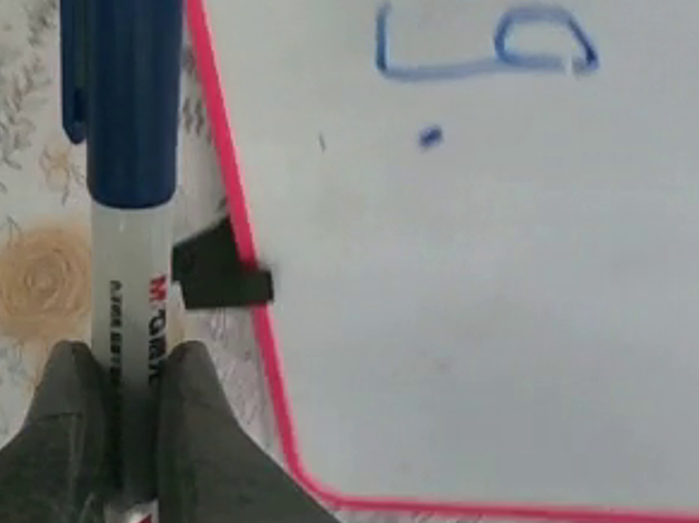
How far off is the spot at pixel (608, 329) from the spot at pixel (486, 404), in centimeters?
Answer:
They're about 5.2 cm apart.
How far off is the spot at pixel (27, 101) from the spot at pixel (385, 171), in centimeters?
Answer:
They're about 11.5 cm apart.
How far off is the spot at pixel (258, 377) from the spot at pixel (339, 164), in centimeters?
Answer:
They're about 11.9 cm apart.
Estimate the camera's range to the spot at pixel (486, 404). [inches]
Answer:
Depth: 15.1 in.
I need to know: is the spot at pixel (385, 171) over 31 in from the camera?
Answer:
no
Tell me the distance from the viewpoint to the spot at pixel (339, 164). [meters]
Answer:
Roughly 0.337 m.
